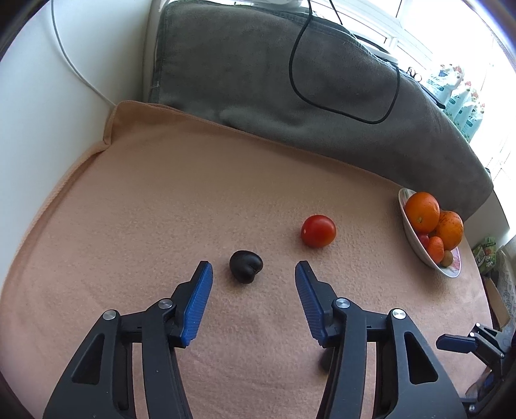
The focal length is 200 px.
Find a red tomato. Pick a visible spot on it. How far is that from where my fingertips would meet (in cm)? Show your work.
Where the fingertips would meet: pixel (253, 265), depth: about 13.1 cm
Red tomato: pixel (318, 230), depth: about 16.8 cm
Ahead = object depth - fingertip depth = 16.8 - 13.1 = 3.7 cm
Right of the fingertips: about 5.7 cm
Down from the fingertips: about -2.0 cm
Straight-line distance = sqrt(ahead^2 + right^2 + down^2) = sqrt(3.7^2 + 5.7^2 + (-2.0)^2) = 7.1 cm
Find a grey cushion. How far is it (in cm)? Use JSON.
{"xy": [258, 71], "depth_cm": 20.3}
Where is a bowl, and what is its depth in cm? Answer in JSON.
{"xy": [409, 232], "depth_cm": 20.7}
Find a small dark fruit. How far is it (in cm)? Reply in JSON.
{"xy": [245, 267], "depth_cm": 13.3}
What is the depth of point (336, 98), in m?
0.208
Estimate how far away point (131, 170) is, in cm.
17.9
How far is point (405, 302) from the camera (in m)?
0.156
